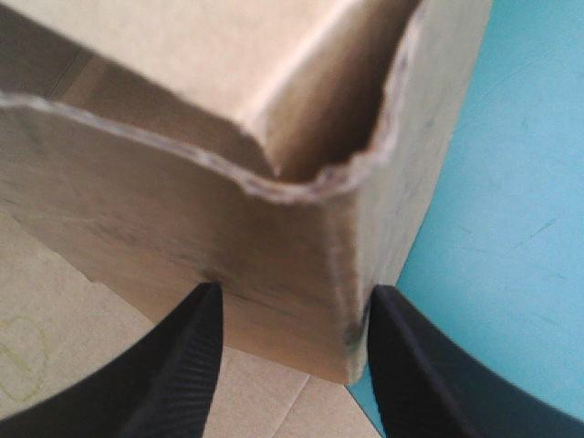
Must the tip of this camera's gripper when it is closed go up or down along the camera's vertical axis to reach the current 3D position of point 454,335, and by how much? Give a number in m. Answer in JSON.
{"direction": "down", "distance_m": 0.035}

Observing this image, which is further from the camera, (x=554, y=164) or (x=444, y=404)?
(x=554, y=164)

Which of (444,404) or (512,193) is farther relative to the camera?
(512,193)

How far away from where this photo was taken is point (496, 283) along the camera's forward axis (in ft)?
0.725

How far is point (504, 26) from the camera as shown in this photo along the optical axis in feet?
0.837

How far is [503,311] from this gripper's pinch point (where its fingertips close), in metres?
0.139

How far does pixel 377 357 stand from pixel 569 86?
0.203 m

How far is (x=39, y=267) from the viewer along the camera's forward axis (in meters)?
0.290

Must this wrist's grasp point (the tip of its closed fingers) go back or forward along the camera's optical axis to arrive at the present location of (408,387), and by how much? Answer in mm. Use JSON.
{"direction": "back", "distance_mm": 34}

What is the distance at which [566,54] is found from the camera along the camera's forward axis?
0.243 m

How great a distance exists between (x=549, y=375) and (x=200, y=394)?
0.178 metres

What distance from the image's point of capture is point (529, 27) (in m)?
0.251

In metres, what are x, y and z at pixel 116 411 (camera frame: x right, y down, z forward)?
(-0.025, 0.030, 0.064)

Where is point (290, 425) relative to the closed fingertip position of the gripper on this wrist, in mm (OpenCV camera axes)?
(-2, 82, 106)

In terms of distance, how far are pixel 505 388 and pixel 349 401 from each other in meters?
0.165

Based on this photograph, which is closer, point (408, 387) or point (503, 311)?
point (408, 387)

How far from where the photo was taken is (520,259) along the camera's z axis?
0.221 metres

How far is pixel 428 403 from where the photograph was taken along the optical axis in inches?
3.01

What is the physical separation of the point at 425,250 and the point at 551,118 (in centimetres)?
9.5

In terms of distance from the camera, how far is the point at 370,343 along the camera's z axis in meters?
0.118

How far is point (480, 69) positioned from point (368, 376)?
0.575 ft

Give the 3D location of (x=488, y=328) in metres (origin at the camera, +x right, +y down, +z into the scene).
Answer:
(0.094, 0.062, 0.217)

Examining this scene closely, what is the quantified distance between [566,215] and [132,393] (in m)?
0.220

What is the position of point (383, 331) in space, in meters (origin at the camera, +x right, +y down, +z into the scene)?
(0.021, 0.031, 0.105)

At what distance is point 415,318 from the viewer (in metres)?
0.099
